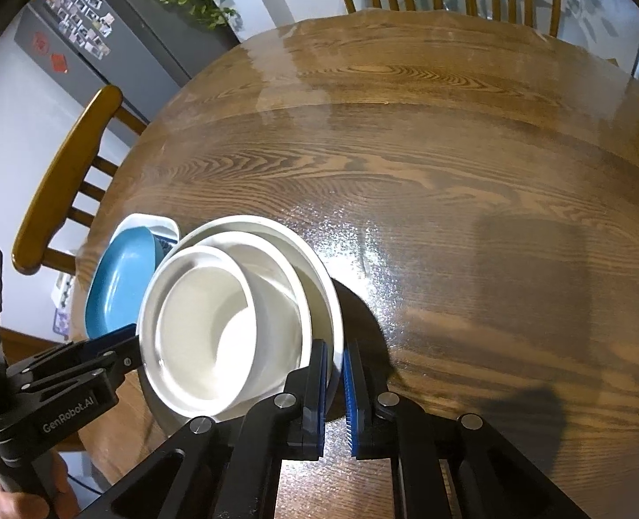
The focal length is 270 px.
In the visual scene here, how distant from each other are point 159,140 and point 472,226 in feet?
1.474

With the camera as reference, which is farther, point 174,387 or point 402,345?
point 402,345

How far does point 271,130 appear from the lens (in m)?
0.260

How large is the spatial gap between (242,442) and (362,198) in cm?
17.4

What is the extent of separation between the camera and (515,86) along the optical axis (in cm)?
19.3

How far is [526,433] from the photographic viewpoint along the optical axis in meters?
0.104

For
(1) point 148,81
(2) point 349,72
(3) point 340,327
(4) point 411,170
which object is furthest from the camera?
(1) point 148,81

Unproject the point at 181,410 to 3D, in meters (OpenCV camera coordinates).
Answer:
(-0.069, 0.072, 0.106)

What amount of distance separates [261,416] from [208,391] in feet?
0.254

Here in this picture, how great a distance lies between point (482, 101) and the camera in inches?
7.72

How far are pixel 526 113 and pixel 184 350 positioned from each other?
13.41 inches

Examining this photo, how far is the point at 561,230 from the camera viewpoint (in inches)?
5.43

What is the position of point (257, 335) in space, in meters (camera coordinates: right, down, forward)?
(-0.024, 0.029, 0.100)

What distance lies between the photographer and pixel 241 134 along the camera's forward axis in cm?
27.5

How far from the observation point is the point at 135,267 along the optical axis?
0.236 metres

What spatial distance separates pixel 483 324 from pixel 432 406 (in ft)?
0.190

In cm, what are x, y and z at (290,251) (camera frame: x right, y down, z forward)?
(-1.5, -0.4, 13.5)

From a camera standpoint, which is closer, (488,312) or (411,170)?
(488,312)

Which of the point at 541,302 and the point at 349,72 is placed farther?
the point at 349,72

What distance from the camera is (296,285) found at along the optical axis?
0.115 metres

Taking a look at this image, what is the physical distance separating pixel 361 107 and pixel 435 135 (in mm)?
80

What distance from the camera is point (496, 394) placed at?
0.399 ft

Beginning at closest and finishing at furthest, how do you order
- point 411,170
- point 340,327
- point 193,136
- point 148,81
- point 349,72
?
point 340,327 → point 411,170 → point 349,72 → point 193,136 → point 148,81
